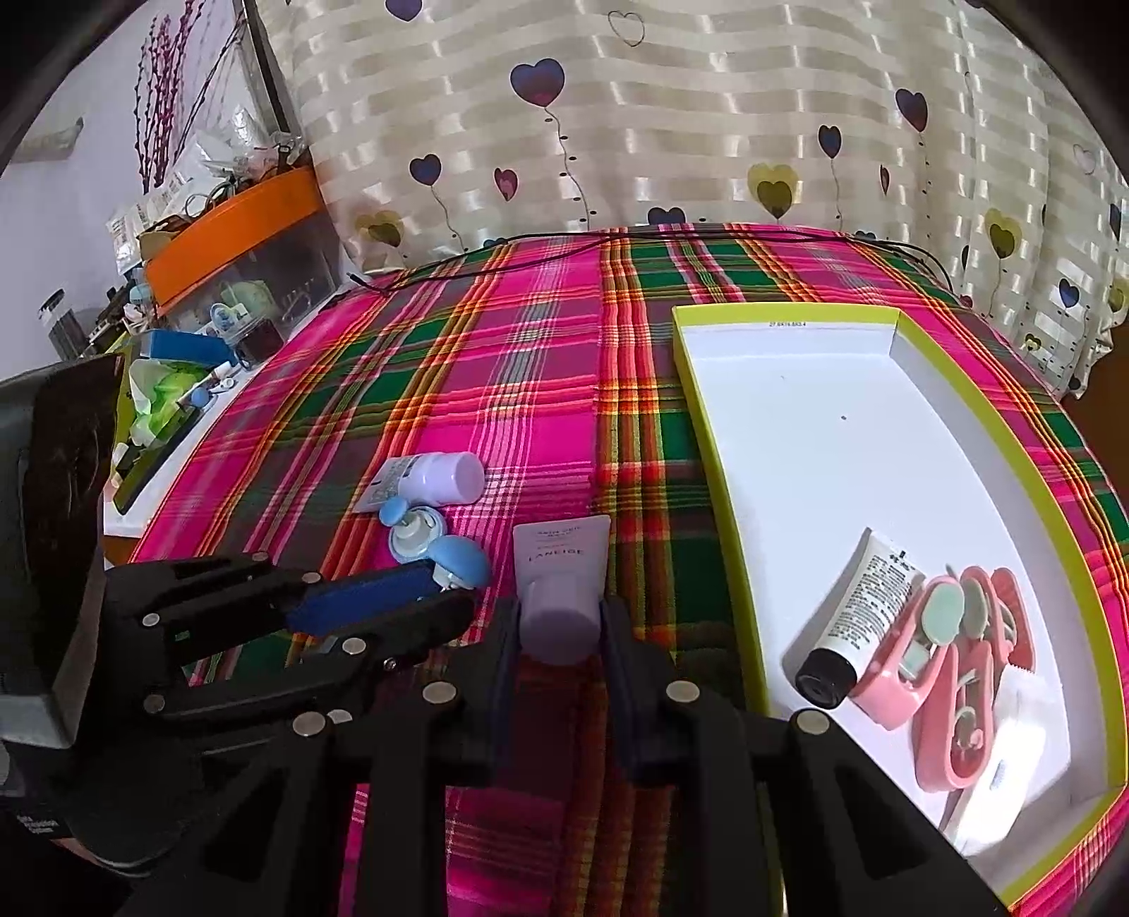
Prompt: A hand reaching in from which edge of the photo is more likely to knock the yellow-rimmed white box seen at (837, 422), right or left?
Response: Right

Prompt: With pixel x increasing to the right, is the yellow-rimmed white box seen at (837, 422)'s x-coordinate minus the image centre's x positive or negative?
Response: Positive

